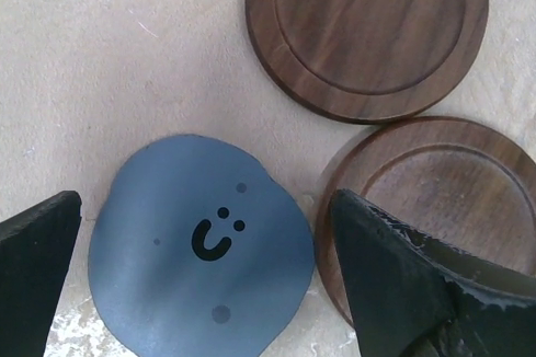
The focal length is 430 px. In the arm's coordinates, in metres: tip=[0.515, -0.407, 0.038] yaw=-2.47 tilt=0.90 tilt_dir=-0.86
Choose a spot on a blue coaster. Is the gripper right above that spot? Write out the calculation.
Blue coaster: at (202, 261)
Spot straight below the gripper: (206, 197)
Error right in the image ≈ -0.001 m
Error up in the image ≈ -0.024 m
Image right, in the arm's axes = (cos(yaw), sin(yaw)) = (cos(-2.47), sin(-2.47)) = (-0.783, -0.622)
Image up, in the arm's axes = (-sin(yaw), cos(yaw)) = (0.622, -0.783)
Move = error right × image right + error up × image up = -0.001 × (-0.783, -0.622) + (-0.024) × (0.622, -0.783) = (-0.014, 0.019) m
Goal = tip + move = (0.515, -0.407) + (-0.014, 0.019) = (0.501, -0.388) m
Distance to move = √((-0.014)² + 0.019²) = 0.024 m
Lined up (within 0.02 m)? 0.024 ≥ 0.02, so no
